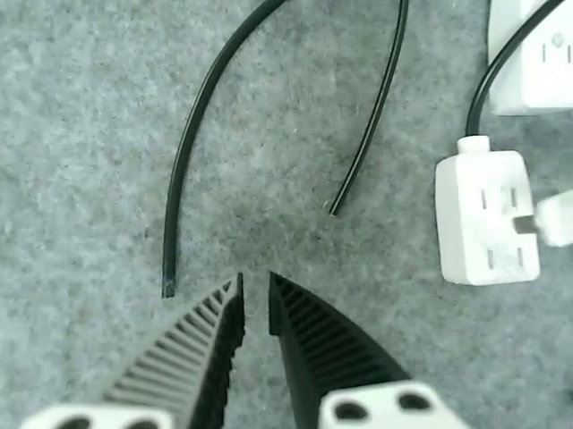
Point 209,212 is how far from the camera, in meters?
About 0.150 meters
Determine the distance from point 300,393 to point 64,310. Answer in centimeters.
About 9.5 centimeters
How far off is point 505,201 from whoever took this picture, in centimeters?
About 14.8 centimeters
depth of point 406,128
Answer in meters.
About 0.163 meters
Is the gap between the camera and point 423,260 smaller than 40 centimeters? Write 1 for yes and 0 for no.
1
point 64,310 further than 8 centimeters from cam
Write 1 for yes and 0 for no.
1
